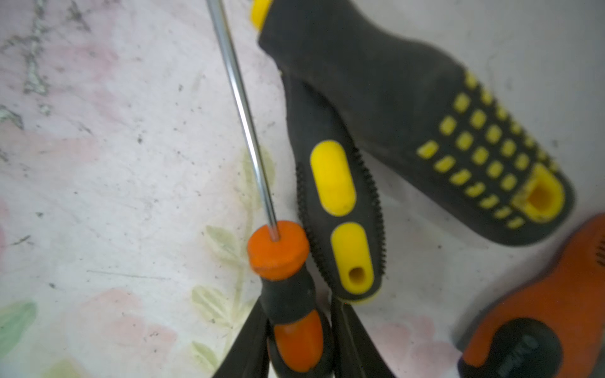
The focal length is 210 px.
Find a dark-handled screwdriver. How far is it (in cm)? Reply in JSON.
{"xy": [337, 196], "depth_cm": 6.0}
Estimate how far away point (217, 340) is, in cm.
10.9
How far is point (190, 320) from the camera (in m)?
0.11
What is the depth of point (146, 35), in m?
0.07
